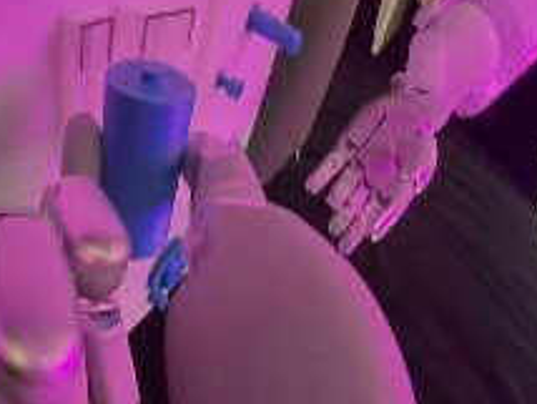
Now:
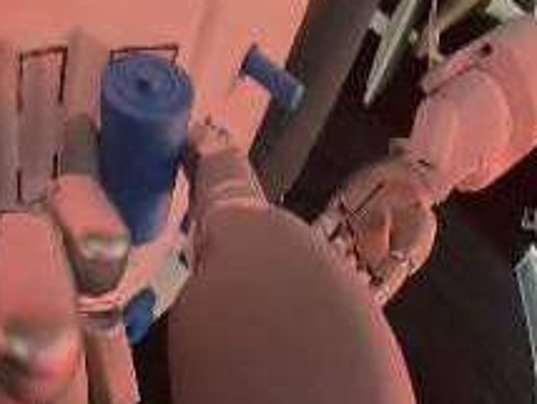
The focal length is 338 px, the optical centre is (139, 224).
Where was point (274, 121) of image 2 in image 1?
[285, 68]
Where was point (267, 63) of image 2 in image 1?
[269, 19]
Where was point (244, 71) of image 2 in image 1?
[249, 28]
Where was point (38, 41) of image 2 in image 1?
[91, 14]
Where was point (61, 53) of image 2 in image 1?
[109, 23]
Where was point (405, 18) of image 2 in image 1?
out of view
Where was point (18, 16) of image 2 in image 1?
[74, 0]
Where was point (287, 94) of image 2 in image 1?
[289, 42]
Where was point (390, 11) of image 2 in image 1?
out of view
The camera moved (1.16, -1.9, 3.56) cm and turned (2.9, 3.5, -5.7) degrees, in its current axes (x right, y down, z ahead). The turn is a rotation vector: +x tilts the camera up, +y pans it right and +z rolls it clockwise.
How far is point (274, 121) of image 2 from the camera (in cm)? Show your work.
In image 1: (285, 68)
Lens distortion: too large to triangulate
Estimated depth ≈ 36.8 cm
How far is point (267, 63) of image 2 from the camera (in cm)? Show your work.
In image 1: (269, 19)
Lens distortion: too large to triangulate
Estimated depth ≈ 20.5 cm
